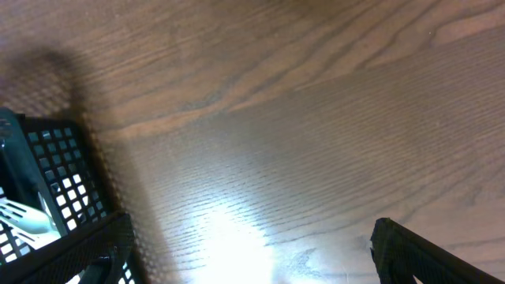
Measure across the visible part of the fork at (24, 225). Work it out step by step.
Real size ≈ 3.4 cm
Endpoints: (17, 236), (36, 209)
Size in pixels = sqrt((36 - 17)^2 + (236 - 209)^2) = 33 px
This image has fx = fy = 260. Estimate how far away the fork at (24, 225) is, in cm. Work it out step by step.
Depth = focal length * real size / size in pixels = 260 * 3.4 / 33 = 26.8 cm
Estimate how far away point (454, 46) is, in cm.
25.7
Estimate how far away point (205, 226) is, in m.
0.30
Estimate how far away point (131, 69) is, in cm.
27.8
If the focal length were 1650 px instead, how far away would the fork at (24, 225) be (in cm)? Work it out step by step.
Depth = focal length * real size / size in pixels = 1650 * 3.4 / 33 = 170.0 cm
